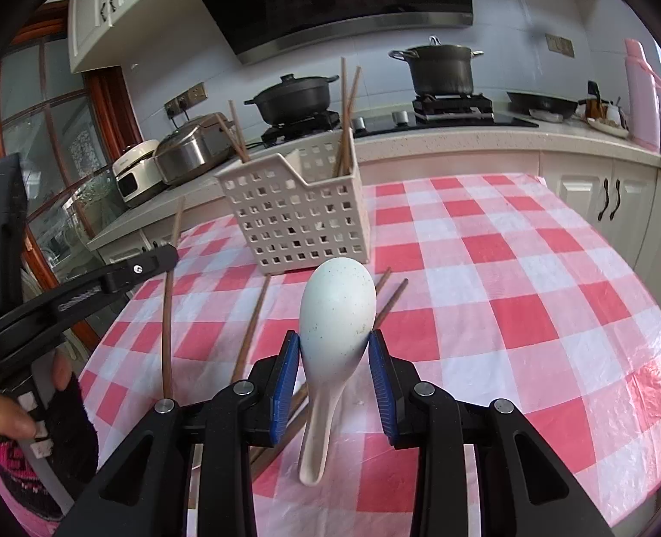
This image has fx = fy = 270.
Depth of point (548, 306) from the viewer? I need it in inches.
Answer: Somewhere near 7.2 inches.
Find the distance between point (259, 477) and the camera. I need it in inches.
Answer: About 5.4 inches from the camera.
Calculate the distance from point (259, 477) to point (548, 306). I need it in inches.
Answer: Around 11.0 inches.
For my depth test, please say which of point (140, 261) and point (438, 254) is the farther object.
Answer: It's point (438, 254).
